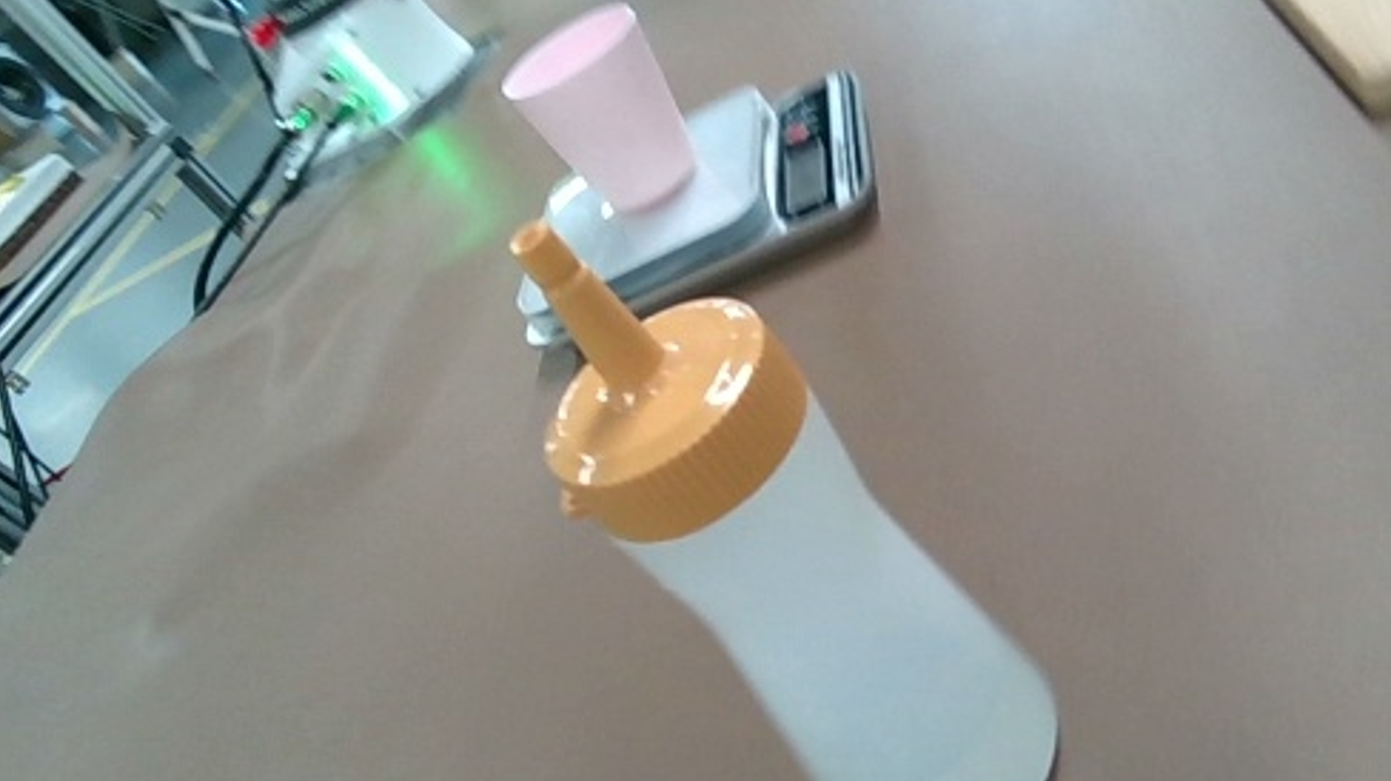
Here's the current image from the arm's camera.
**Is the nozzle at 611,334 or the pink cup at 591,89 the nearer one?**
the nozzle

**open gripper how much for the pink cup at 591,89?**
about 7 centimetres

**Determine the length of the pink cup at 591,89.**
about 10 centimetres

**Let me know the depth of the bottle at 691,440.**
about 21 centimetres

